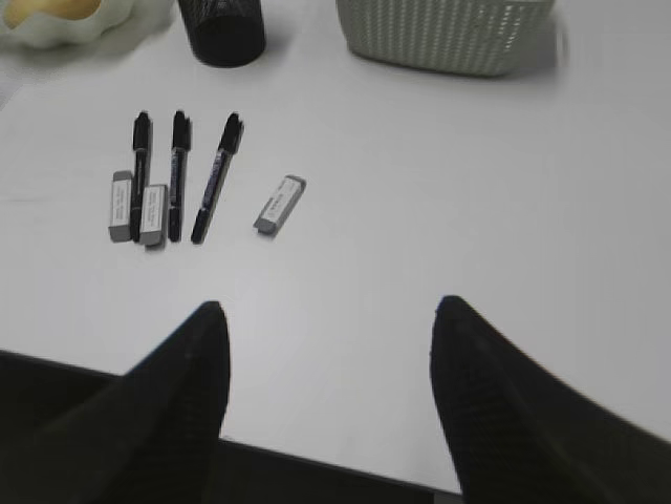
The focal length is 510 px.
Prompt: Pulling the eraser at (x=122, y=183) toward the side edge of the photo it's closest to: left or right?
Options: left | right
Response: left

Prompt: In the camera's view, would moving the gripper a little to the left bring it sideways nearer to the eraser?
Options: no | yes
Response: yes

